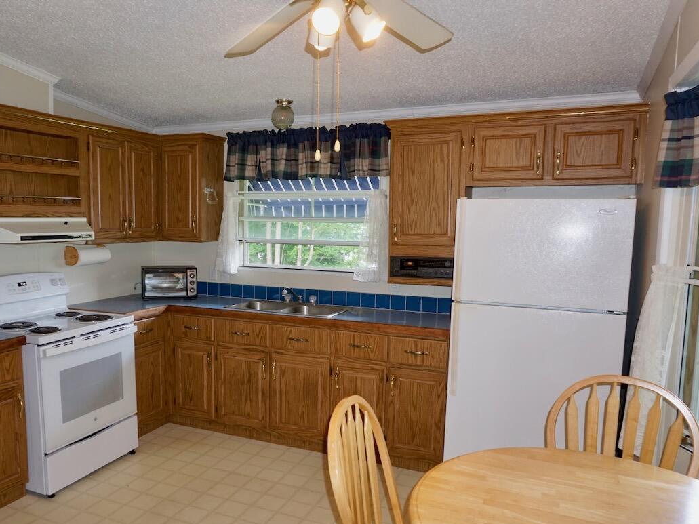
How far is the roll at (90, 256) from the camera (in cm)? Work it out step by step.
Opposite edges: (63, 256), (111, 254)
Real size ≈ 35.3 cm
Size in pixels = √((111 - 63)² + (256 - 254)²) = 48 px
Focal length ≈ 580 px
Distance = focal length · real size / size in pixels = 580 · 35.3 / 48 = 426.5 cm
